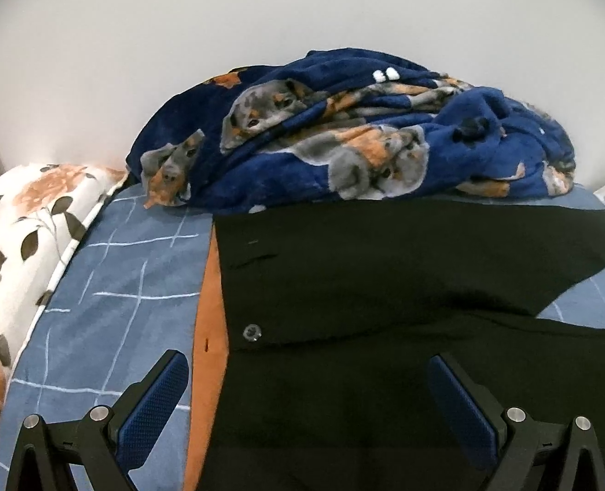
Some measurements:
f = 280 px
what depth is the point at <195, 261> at 0.319 metres.
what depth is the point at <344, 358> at 0.215 metres.
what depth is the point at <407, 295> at 0.239 metres.
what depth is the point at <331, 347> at 0.223 metres.
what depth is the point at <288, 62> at 0.427 metres.
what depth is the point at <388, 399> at 0.181 metres.
